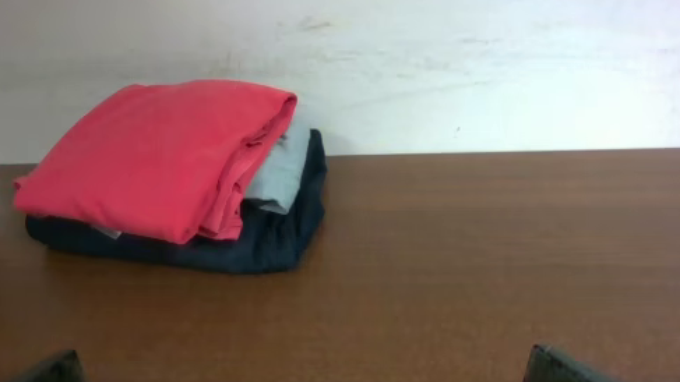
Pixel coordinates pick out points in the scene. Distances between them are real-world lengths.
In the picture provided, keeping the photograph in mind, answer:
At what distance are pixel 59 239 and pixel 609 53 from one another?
0.652 metres

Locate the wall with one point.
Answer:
[420, 43]

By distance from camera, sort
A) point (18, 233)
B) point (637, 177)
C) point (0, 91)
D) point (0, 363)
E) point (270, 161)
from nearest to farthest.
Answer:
1. point (0, 363)
2. point (270, 161)
3. point (18, 233)
4. point (637, 177)
5. point (0, 91)

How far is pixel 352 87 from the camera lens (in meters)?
0.594

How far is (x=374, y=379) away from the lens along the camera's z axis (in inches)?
11.51

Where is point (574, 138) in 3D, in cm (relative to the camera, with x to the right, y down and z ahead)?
(30.7, -6.8, 61.9)

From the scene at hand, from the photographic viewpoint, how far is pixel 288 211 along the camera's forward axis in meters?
0.412

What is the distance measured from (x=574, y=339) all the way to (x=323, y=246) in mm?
218

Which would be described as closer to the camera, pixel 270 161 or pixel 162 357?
pixel 162 357

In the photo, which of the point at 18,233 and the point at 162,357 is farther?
the point at 18,233

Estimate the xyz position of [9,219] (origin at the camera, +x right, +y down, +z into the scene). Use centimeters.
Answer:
(-38.5, 3.3, 49.7)

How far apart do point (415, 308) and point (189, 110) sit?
27.9 centimetres

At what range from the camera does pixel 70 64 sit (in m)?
0.588

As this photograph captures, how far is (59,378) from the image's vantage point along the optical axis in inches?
3.16

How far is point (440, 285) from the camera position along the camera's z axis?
14.92 inches

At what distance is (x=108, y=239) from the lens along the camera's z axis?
1.348 ft

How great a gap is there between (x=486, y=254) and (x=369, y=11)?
320 mm

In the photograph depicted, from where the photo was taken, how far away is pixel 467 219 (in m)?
0.473
